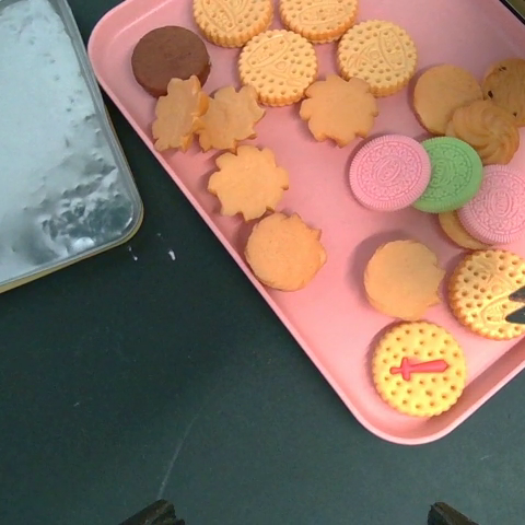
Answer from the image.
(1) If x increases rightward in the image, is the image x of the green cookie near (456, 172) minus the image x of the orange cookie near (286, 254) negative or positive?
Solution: Positive.
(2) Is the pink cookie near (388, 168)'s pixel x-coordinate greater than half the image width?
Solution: Yes.
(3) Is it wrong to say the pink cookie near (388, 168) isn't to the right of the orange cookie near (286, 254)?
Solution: Yes.
